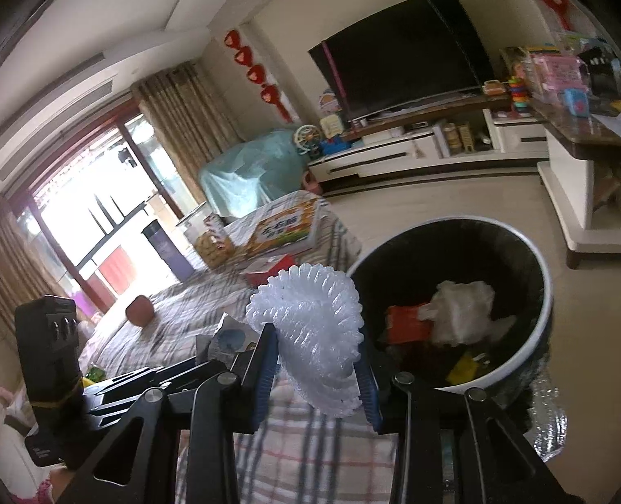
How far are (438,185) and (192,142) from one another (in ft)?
7.830

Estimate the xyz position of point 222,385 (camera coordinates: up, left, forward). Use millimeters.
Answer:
(-43, 28, 69)

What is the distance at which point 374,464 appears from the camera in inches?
4.88

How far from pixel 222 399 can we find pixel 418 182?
1753mm

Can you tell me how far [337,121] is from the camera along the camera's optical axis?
182.1 centimetres

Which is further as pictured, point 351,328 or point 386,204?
point 386,204

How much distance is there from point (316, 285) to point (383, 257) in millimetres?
172

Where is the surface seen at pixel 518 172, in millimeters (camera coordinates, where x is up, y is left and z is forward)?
(487, -1200, 1038)

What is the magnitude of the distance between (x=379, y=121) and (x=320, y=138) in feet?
1.992

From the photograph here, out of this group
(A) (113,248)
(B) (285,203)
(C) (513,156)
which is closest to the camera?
(B) (285,203)

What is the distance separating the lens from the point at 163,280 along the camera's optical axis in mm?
810

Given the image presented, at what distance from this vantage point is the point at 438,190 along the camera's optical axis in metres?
1.361

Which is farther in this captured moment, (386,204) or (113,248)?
(113,248)

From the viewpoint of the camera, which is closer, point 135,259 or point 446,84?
point 446,84

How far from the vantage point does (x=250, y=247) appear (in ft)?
1.602

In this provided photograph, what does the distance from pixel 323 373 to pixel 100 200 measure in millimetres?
3938

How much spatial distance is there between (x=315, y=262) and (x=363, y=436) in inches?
9.62

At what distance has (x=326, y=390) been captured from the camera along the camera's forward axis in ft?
0.340

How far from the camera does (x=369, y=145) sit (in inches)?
65.11

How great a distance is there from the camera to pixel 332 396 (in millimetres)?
104

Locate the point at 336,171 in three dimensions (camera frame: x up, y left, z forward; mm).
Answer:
(657, -209, 1967)

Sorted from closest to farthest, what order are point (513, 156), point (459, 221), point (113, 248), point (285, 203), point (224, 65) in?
point (459, 221) < point (285, 203) < point (513, 156) < point (224, 65) < point (113, 248)

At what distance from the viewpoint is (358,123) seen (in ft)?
5.570
